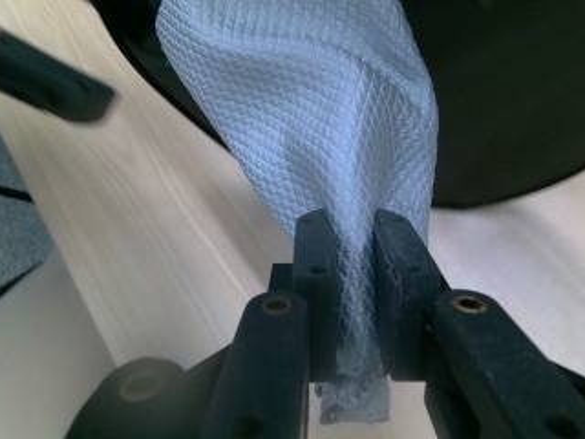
The distance between the lens and the point at x=523, y=284 is 20.0 centimetres.
The depth of the black plate at x=549, y=92 is 14.1 centimetres.
Between the cloth at x=320, y=119 and the point at x=57, y=218, the one that comes first in depth is the cloth at x=320, y=119.
The black plate at x=549, y=92 and the cloth at x=320, y=119 sit about 10.3 centimetres from each other.
Measured from the camera, the point at x=70, y=359 is 31.3 centimetres away.
Depth-wise, of the point at x=81, y=379 and the point at x=478, y=357, the nearer is the point at x=478, y=357.
The camera is separated from the point at x=200, y=182 by 25.5 centimetres.
